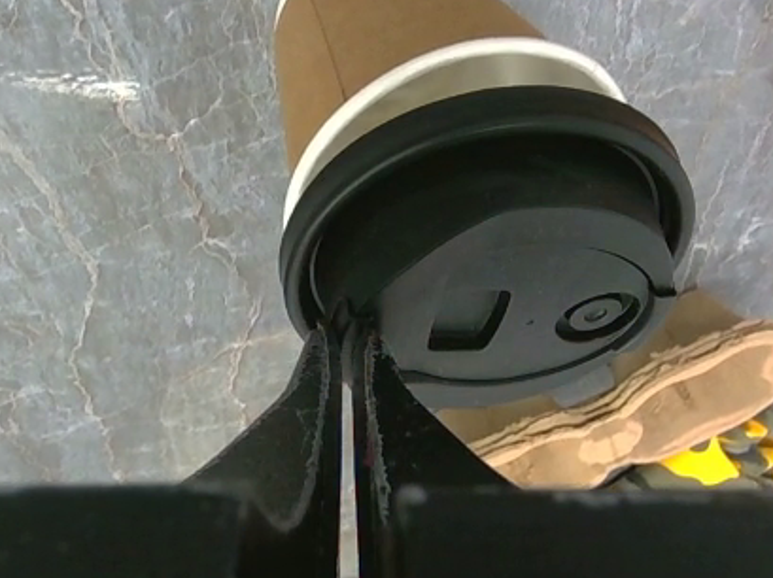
Would a 16 centimetres slot accommodate the black lid located at (503, 225) widthwise?

Yes

What's the depth of the black lid located at (503, 225) in this frame in cm? A rough figure will do. Don't use digits.

Thirteen centimetres

